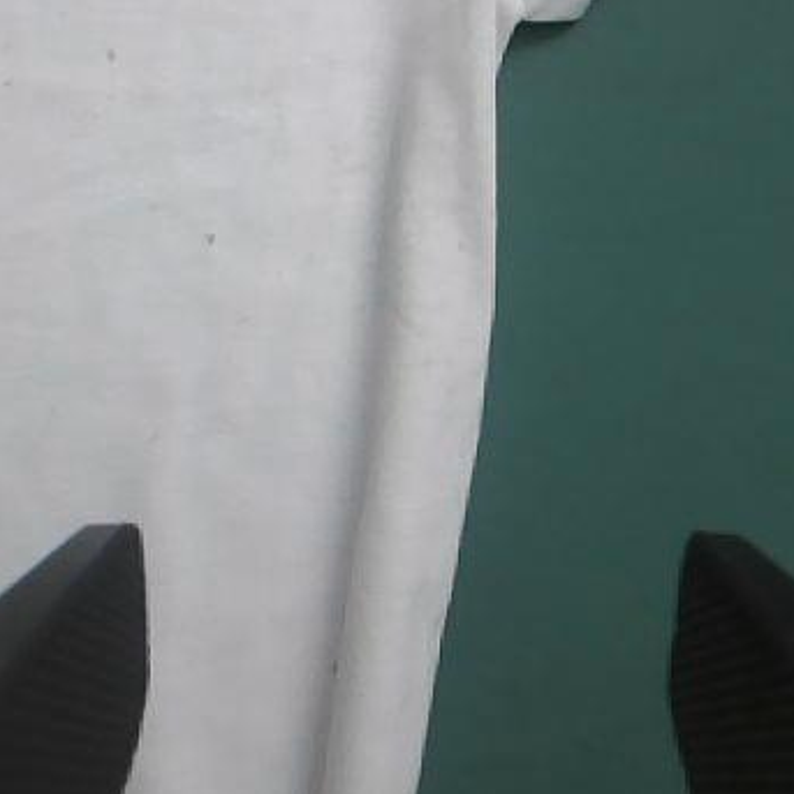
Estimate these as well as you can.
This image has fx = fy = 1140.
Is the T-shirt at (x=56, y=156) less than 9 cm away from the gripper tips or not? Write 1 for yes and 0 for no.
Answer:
0
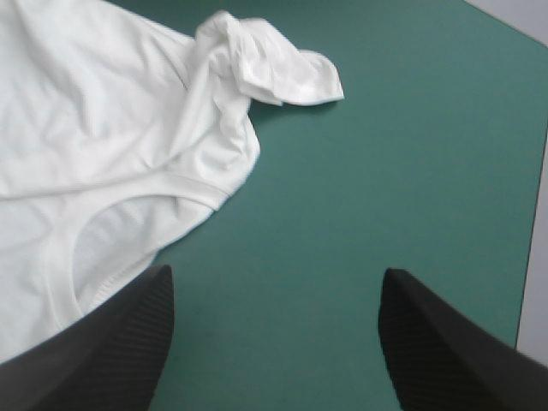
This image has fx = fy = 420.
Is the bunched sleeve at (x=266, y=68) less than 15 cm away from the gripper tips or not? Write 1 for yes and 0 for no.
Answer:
0
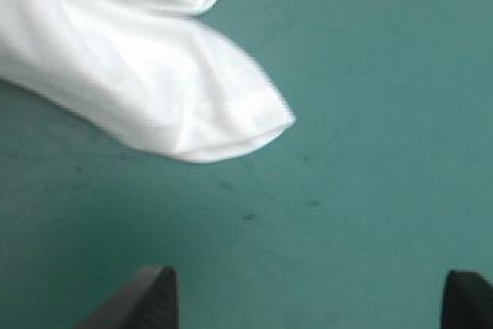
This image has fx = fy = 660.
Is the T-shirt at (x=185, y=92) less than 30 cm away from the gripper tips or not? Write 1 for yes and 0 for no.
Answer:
1
